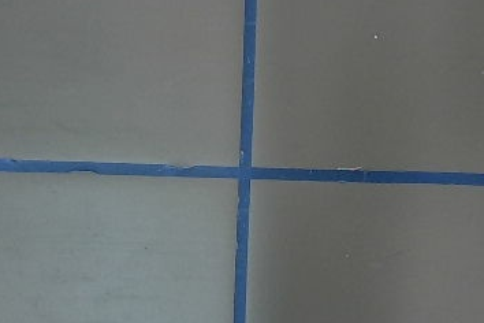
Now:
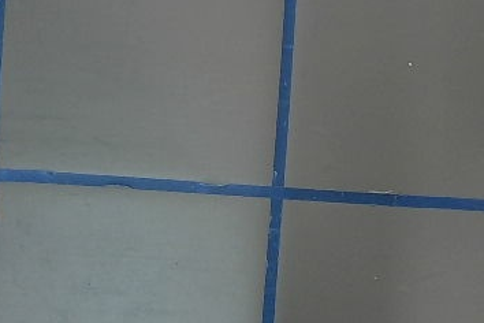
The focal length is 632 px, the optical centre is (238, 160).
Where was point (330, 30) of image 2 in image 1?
[293, 5]
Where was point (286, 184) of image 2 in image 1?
[253, 163]
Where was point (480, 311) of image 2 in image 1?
[454, 285]
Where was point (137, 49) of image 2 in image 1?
[97, 32]
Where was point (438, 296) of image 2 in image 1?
[411, 271]
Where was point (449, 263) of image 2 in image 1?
[421, 238]
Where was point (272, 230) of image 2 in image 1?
[241, 211]
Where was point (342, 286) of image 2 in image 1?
[314, 265]
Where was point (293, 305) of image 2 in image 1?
[264, 286]
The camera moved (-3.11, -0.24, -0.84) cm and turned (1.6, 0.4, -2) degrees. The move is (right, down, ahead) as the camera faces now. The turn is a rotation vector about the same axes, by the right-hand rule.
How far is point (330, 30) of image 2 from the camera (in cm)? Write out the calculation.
Match in image 1: (293, 5)
Lens distortion: small
With the camera's turn undone = (293, 5) rotated by (-1.6, -0.4, 2) degrees = (293, 26)
Disparity in x = 293 - 330 = -37 px
Pixels from centre = 293 - 238 = 55 px
Depth = (focal length × move right - pixels from centre × move ahead) / disparity = (632 × (-3.11) - 55 × (-0.84)) / (-37) = (-1965.52 - (-46.2)) / (-37) = -1919.32 / (-37) = 51.9 cm
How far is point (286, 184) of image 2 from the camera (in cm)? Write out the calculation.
Match in image 1: (253, 163)
Lens distortion: small
With the camera's turn undone = (253, 163) rotated by (-1.6, -0.4, 2) degrees = (248, 181)
Disparity in x = 248 - 286 = -38 px
Pixels from centre = 248 - 238 = 10 px
Depth = (focal length × move right - pixels from centre × move ahead) / disparity = (632 × (-3.11) - 10 × (-0.84)) / (-38) = (-1965.52 - (-8.4)) / (-38) = -1957.12 / (-38) = 51.5 cm
